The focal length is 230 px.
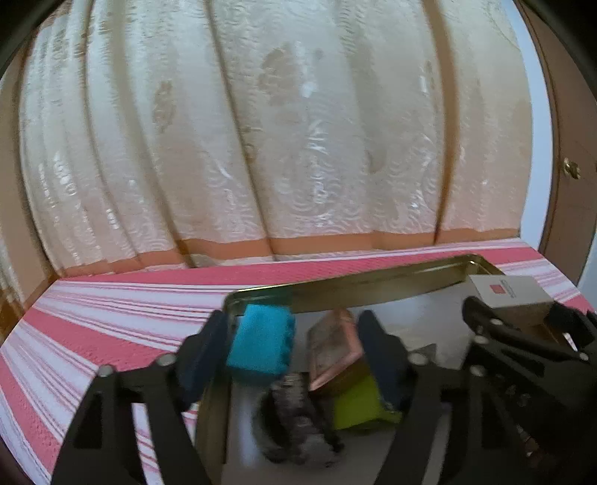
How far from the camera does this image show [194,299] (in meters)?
0.285

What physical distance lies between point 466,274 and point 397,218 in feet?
0.452

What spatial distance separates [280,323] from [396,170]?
25.7 centimetres

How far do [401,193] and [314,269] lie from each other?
0.170 meters

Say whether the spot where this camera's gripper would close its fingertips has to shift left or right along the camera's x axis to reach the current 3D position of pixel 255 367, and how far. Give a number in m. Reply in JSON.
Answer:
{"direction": "left", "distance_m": 0.025}

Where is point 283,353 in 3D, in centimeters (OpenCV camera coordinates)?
(-0.7, 7.3, 15.8)

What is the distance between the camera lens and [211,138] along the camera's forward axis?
24.7 cm

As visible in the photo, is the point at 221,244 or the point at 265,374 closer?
the point at 265,374

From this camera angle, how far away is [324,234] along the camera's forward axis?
0.331 metres

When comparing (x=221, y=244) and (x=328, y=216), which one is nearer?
(x=328, y=216)

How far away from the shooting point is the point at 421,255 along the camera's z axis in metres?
0.315

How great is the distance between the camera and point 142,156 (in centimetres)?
27.4

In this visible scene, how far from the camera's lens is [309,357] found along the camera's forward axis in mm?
150

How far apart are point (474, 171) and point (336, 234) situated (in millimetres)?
251

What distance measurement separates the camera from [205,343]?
0.083 metres

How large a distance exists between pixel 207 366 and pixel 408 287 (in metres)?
0.215

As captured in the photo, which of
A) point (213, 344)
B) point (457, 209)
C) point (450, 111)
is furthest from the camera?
point (457, 209)

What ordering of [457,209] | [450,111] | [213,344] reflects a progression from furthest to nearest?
[457,209] → [450,111] → [213,344]

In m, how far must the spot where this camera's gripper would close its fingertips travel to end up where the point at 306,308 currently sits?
0.096

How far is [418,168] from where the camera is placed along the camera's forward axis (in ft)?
0.891

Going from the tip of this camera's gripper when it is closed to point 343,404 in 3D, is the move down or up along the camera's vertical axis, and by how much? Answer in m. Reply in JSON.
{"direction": "down", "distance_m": 0.057}

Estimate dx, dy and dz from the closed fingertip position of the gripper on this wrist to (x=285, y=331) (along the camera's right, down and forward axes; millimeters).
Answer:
(-5, 25, 42)

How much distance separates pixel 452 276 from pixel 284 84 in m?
0.308

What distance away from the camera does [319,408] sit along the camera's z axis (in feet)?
0.383

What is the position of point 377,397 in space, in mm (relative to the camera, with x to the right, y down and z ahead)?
(48, 81, 105)

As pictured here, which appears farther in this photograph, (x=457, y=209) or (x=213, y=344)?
(x=457, y=209)

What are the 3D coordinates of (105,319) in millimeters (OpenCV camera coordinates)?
(-283, 97, 249)
